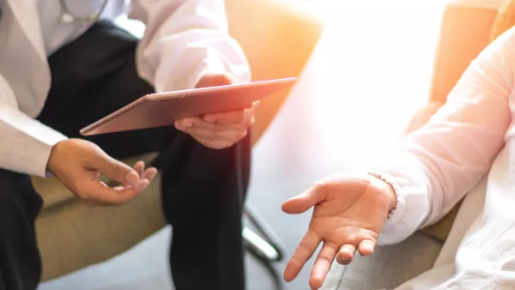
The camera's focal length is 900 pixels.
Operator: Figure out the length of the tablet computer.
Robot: 28.2 cm
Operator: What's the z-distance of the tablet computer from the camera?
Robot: 115.3 cm
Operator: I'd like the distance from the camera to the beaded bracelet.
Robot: 109.1 cm
